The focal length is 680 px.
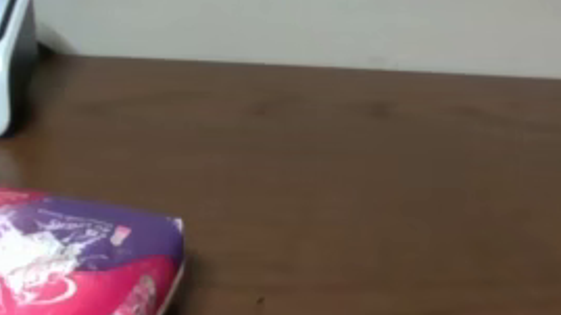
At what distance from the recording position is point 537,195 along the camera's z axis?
0.453 meters

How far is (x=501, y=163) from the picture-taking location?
48.4 centimetres

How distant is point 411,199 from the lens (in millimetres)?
438

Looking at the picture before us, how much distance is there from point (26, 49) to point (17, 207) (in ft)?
0.761

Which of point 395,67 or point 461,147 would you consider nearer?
point 461,147

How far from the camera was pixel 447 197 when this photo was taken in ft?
1.454

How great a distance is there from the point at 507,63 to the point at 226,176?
28.8cm

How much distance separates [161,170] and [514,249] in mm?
220

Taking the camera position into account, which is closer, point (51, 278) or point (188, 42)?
point (51, 278)

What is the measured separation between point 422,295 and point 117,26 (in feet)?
1.173

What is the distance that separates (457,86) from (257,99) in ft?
0.559

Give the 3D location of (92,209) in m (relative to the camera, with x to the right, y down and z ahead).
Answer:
(-0.089, 0.025, 0.311)

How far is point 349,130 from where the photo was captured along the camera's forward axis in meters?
0.512

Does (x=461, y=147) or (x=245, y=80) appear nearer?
(x=461, y=147)

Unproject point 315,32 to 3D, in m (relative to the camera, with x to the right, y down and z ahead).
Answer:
(0.028, -0.106, 0.584)

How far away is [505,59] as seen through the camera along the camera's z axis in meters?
0.598

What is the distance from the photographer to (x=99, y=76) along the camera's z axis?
0.567m

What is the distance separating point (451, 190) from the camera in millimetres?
451

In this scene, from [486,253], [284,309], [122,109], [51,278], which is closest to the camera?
[51,278]

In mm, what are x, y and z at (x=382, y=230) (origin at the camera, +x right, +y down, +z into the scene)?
(58, 43, 408)

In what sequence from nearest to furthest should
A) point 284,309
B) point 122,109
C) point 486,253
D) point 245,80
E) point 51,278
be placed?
point 51,278
point 284,309
point 486,253
point 122,109
point 245,80

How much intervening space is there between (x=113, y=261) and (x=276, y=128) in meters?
0.248

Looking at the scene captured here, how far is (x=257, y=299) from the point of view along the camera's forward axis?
350 millimetres
